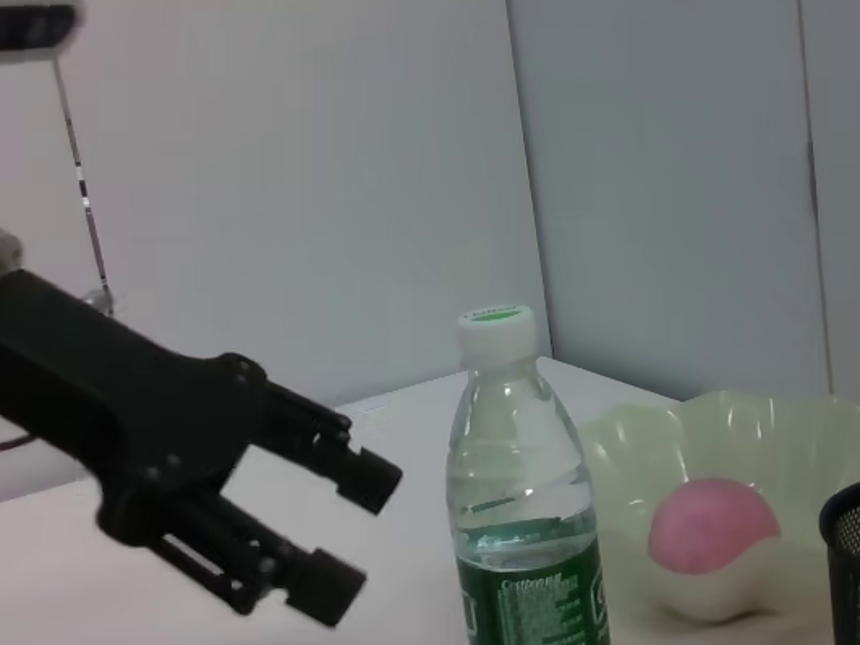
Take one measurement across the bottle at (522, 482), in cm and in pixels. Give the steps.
Actual size: about 5.7 cm
Edges: (446, 492), (588, 474)
Size in pixels = sqrt((588 - 446)^2 + (492 - 474)^2) = 143 px
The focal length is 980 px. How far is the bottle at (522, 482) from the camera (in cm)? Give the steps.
Distance from the camera = focal length * actual size / size in pixels = 980 * 5.7 / 143 = 39.1 cm
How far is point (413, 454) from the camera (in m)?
0.759
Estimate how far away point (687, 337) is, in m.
0.798
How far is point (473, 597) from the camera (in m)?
0.393
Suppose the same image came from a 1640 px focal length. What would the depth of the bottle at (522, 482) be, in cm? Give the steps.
Distance from the camera = focal length * actual size / size in pixels = 1640 * 5.7 / 143 = 65.4 cm
